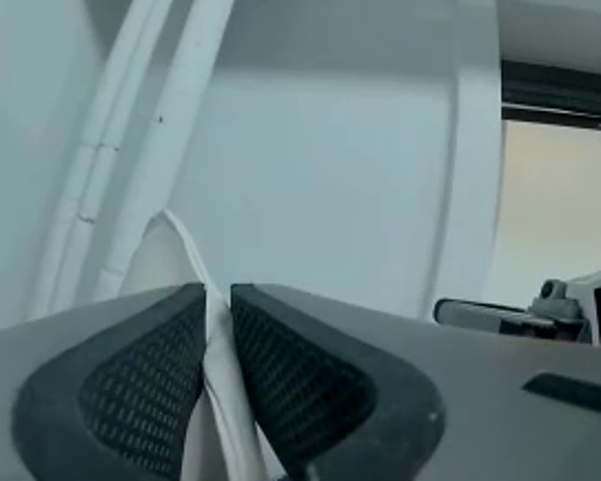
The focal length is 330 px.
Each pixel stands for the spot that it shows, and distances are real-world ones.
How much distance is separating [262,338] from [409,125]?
701 mm

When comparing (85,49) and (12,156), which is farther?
(85,49)

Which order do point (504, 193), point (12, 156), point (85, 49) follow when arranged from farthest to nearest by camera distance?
point (504, 193)
point (85, 49)
point (12, 156)

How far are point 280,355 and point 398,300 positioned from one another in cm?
64.7

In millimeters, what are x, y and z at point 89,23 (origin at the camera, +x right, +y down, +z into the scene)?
(-611, -617, 708)

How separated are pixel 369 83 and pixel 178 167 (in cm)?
46.6

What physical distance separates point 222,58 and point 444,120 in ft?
1.856

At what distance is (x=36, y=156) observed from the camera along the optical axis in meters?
0.720

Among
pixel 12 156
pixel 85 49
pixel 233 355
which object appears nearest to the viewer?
pixel 233 355

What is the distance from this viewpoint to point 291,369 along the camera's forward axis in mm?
95

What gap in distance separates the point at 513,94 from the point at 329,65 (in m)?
0.588

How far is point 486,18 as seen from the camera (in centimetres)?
64.4

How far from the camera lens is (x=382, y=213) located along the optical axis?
2.345 feet

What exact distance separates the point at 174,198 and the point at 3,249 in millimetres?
519

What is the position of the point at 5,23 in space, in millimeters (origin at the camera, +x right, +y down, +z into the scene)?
(-690, -472, 473)

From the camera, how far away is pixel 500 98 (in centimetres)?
65.1

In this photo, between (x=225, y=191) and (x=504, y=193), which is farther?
(x=504, y=193)

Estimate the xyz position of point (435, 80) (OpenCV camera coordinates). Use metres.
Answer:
(0.316, -0.329, 0.691)

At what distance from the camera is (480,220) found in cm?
66.4

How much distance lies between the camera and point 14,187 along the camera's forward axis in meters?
0.688

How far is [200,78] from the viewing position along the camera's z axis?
574 mm

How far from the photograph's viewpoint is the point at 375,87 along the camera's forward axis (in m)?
0.715

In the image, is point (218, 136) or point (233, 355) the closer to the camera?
point (233, 355)
